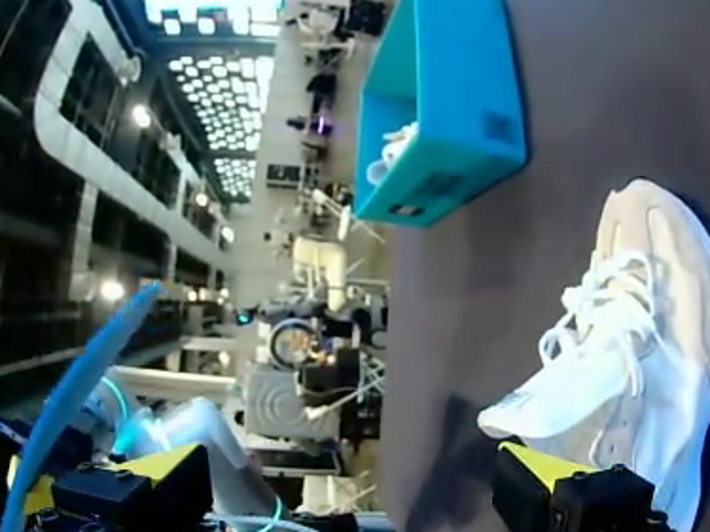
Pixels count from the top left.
the spot at pixel 33,212 depth:
3.81 m
the spot at pixel 281,419 depth value:
3.10 m
camera range to the spot at pixel 114,152:
5.45 m
nearer of the spot at pixel 379,88 and the spot at pixel 42,163:
the spot at pixel 379,88
depth of the spot at pixel 389,487:
0.84 m
the spot at pixel 464,415 z-depth:
0.54 m
distance the spot at pixel 42,163 to the spot at pixel 389,487:
5.38 m
